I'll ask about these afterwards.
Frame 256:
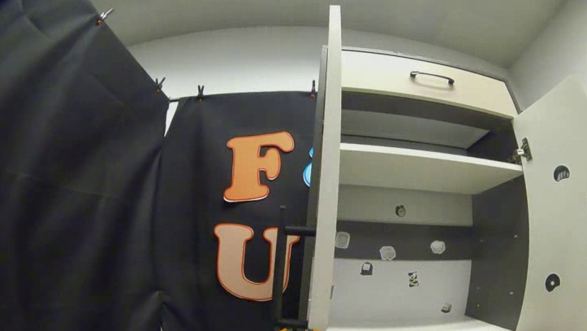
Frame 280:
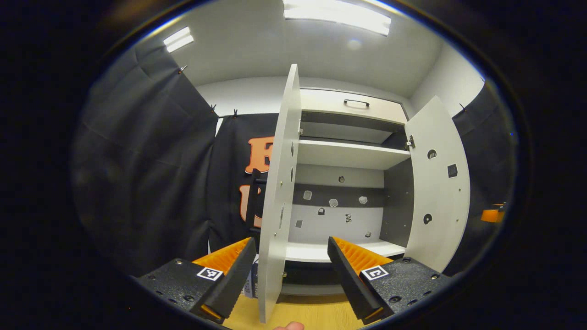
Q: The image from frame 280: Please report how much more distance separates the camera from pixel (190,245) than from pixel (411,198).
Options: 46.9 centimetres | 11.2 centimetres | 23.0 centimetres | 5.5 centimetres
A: 23.0 centimetres
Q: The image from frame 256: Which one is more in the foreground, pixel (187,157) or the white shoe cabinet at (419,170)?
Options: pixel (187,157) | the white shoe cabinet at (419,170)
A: the white shoe cabinet at (419,170)
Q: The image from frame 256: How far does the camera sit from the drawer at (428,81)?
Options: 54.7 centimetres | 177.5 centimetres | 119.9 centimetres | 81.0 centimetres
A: 54.7 centimetres
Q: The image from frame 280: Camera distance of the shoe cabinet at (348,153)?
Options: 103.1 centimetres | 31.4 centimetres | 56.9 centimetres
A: 56.9 centimetres
